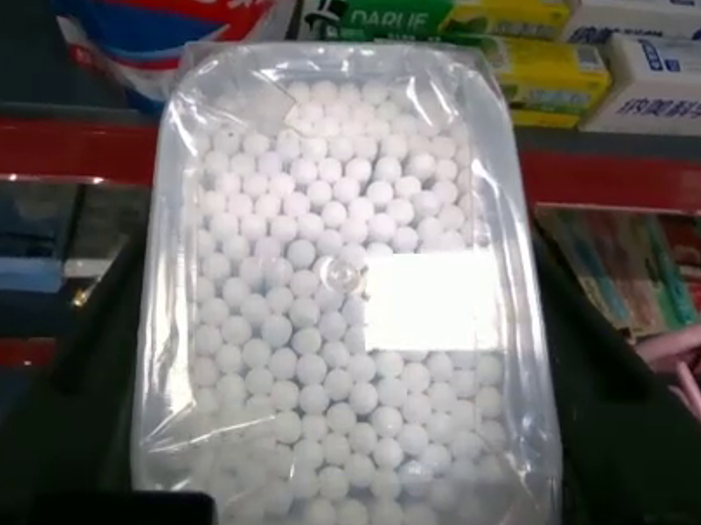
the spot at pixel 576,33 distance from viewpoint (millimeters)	431
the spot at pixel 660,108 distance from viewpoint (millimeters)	420
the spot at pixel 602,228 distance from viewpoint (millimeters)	926
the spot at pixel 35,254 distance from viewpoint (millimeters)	670
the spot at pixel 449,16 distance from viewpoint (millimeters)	394
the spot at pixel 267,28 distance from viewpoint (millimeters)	301
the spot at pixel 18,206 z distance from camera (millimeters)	683
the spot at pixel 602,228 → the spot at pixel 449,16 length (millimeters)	629
